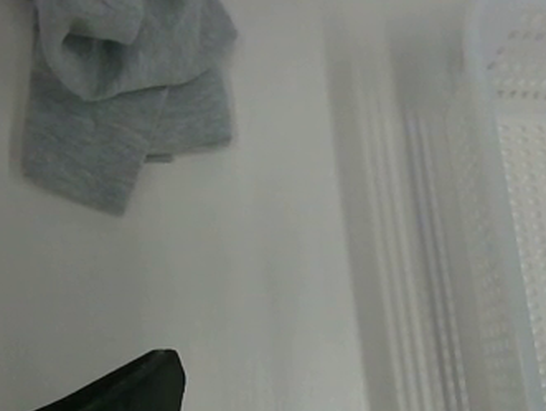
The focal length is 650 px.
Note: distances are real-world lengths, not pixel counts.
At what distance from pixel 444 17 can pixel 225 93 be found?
18.3 cm

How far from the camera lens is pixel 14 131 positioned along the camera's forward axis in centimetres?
39.8

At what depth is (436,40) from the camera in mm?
480

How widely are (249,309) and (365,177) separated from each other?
0.391 feet

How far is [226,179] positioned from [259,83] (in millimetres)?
71

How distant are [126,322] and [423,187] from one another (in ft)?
0.701

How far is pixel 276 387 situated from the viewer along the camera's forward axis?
38.1 cm

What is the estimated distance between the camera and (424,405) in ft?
1.296

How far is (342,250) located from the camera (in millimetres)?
416

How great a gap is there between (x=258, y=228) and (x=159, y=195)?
62 mm

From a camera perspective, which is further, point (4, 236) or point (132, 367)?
point (4, 236)

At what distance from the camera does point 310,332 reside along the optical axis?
39.5 cm

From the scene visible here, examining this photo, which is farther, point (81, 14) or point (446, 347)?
point (446, 347)

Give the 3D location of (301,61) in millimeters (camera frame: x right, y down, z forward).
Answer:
(20, -96, 451)

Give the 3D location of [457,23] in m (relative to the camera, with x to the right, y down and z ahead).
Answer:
(0.140, -0.136, 0.489)

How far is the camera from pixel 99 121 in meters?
0.385

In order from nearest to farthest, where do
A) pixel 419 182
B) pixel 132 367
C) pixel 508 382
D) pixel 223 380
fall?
1. pixel 132 367
2. pixel 508 382
3. pixel 223 380
4. pixel 419 182

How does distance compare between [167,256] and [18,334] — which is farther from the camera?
[167,256]

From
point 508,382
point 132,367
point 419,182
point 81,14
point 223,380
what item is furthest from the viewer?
point 419,182

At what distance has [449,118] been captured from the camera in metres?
0.460

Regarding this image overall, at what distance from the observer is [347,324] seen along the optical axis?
1.317 ft

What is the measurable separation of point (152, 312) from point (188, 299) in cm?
2.2

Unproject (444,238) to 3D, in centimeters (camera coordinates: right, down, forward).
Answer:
(11.8, 2.2, 43.3)
